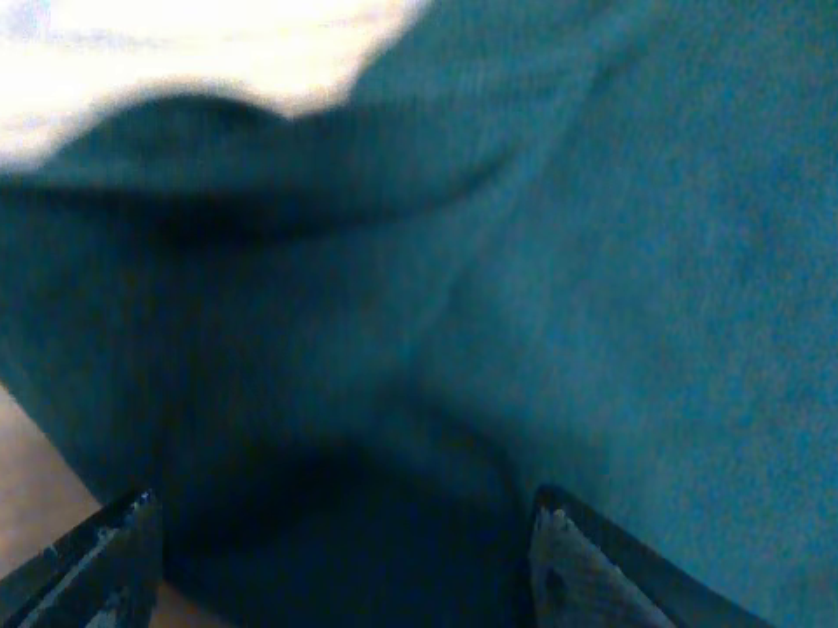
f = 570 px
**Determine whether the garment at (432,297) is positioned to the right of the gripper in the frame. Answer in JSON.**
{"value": true}

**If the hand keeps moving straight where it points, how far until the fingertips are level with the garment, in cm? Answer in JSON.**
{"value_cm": 4.4}

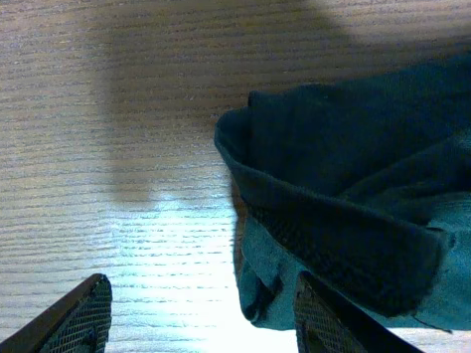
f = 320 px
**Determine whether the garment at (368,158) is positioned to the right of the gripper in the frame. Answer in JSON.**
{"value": true}

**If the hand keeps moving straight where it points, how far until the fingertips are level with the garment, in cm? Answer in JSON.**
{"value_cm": 5.8}

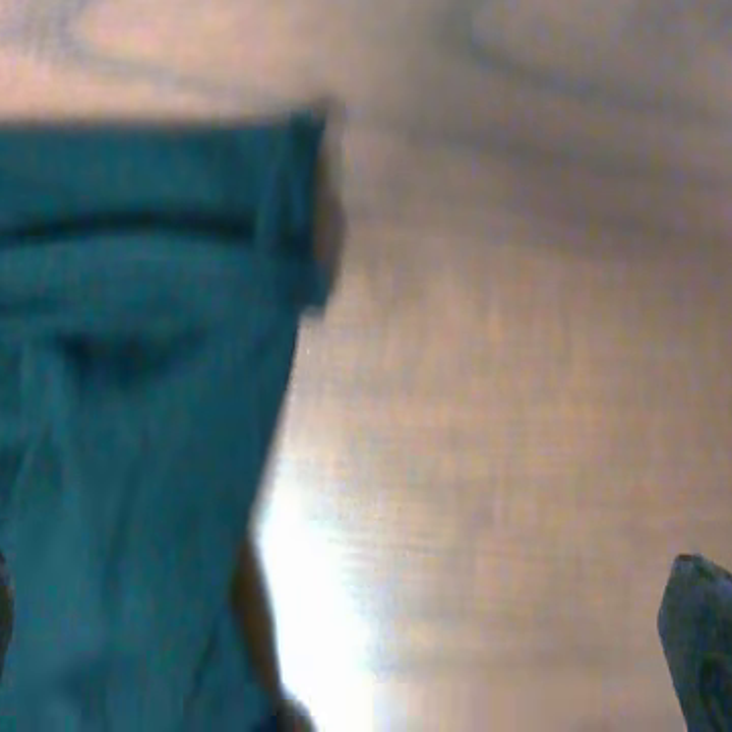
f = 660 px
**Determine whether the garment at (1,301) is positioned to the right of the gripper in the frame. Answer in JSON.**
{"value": false}

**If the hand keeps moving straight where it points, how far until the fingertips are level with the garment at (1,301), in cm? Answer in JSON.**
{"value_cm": 13.4}

